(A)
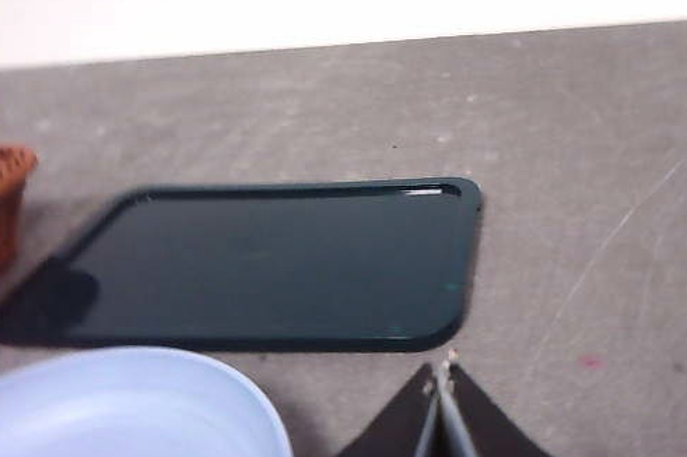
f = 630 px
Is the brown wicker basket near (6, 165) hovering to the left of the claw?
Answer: Yes.
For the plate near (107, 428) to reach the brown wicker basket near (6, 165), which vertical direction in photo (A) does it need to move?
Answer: Up.
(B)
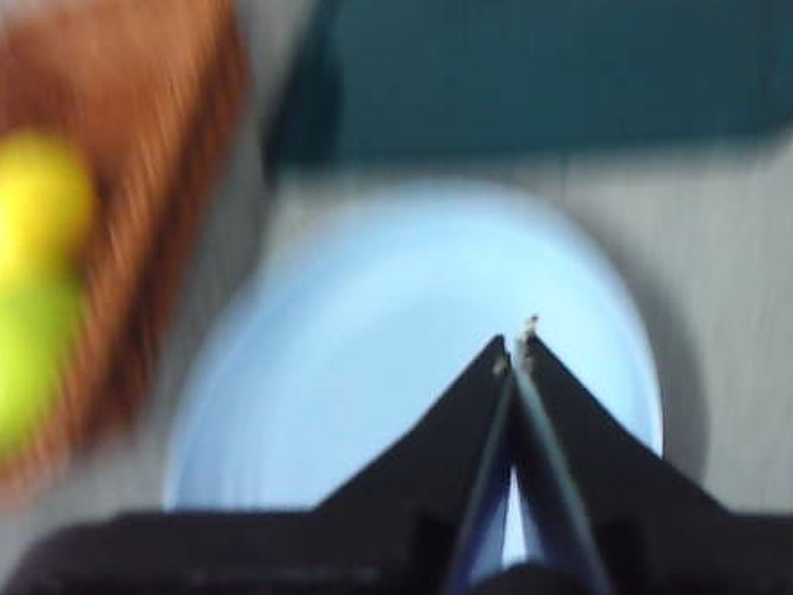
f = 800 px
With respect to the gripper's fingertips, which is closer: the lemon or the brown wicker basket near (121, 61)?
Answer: The lemon.
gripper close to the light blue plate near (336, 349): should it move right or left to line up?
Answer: Left.
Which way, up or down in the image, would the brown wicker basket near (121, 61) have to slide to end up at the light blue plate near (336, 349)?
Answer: Down.
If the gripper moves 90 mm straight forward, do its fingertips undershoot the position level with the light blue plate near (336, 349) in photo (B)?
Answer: Yes.
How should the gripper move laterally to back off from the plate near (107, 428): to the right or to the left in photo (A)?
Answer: Right.
